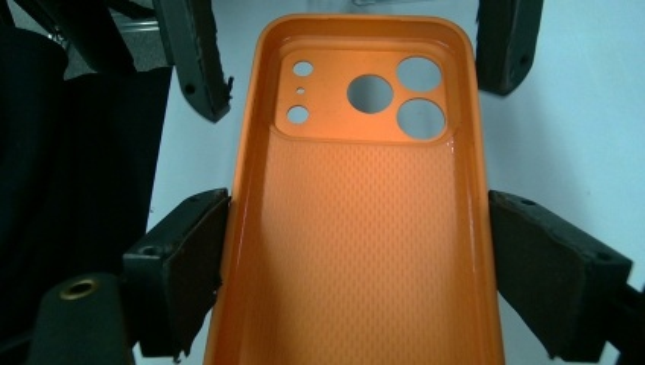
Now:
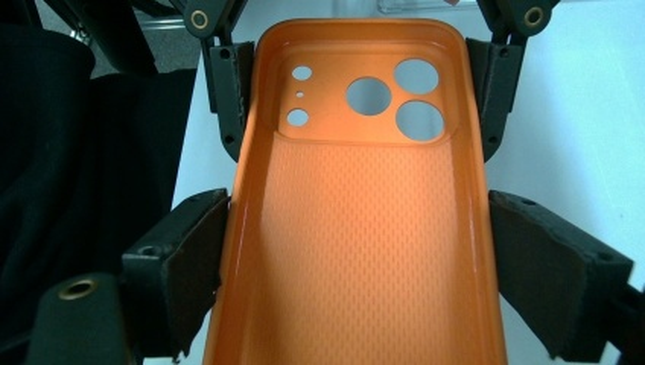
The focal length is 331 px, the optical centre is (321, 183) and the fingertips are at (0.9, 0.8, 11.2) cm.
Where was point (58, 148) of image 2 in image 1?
[33, 147]
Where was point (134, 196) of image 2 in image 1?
[114, 196]
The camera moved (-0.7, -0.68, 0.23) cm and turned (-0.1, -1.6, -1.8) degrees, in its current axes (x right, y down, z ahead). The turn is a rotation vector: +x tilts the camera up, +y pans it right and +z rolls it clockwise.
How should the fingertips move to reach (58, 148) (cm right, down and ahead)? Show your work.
Match in image 1: (33, 147)
Lens distortion: small
With the camera's turn undone = (33, 147) rotated by (0.1, 1.6, 1.8) degrees = (50, 139)
Shift in y = 139 - 148 = -9 px, too small to triangulate
Depth ≈ 21.4 cm
Right of the camera ≈ -17.2 cm
Down from the camera ≈ -2.3 cm
From the fingertips = (right, down, depth) - fingertips = (-17.2, -2.3, 21.4) - (0.9, 0.8, 11.2) = (-18.1, -3.1, 10.2) cm
Is that point where the fingertips would close? no
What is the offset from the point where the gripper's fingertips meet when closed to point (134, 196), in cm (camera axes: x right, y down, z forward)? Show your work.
Match in image 1: (114, 196)
Lens distortion: small
With the camera's turn undone = (114, 196) rotated by (0.1, 1.6, 1.8) degrees = (126, 189)
Shift in x = 126 - 134 = -8 px, too small to triangulate
Depth ≈ 23.8 cm
Right of the camera = (x - centre x) · depth / focal length = (134 - 321) · 23.8 / 331 = -13.4 cm
Down from the camera = (y - centre y) · depth / focal length = (196 - 183) · 23.8 / 331 = 0.9 cm
From the fingertips = (right, down, depth) - fingertips = (-13.4, 0.9, 23.8) - (0.9, 0.8, 11.2) = (-14.3, 0.1, 12.6) cm
Is that point where the fingertips would close? no
